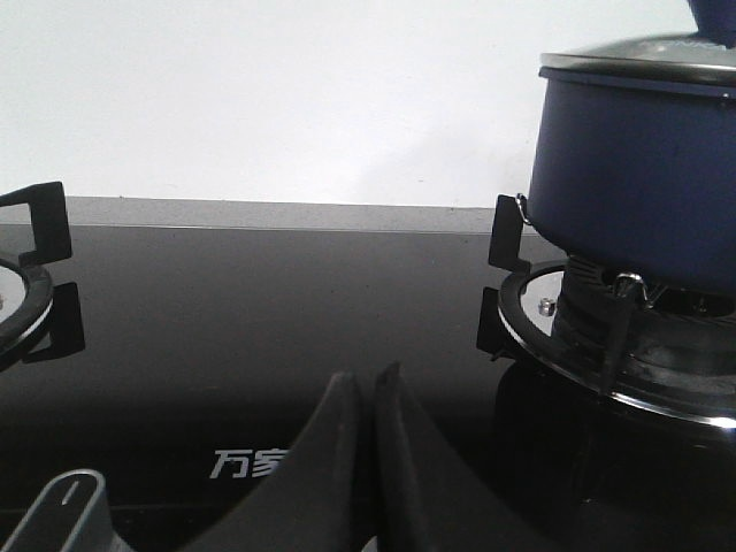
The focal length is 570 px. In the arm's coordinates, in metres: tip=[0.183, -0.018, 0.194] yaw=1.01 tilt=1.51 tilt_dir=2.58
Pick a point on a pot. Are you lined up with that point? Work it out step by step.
Pot: pixel (638, 173)
Where the gripper would land if lowered vertically: below the image
Gap right in the image ≈ 0.114 m
Gap up in the image ≈ 0.139 m
Image right, in the arm's axes = (cos(yaw), sin(yaw)) = (cos(1.01), sin(1.01)) = (0.532, 0.847)
Image up, in the arm's axes = (-sin(yaw), cos(yaw)) = (-0.847, 0.532)
Move = gap right * image right + gap up * image up = 0.114 * (0.532, 0.847) + 0.139 * (-0.847, 0.532) = (-0.057, 0.171) m
Target = tip + move = (0.183, -0.018) + (-0.057, 0.171) = (0.126, 0.153) m
Distance to move = sqrt((-0.057)^2 + 0.171^2) = 0.180 m
Lined up (within 0.02 m)? 0.180 >= 0.02, so no
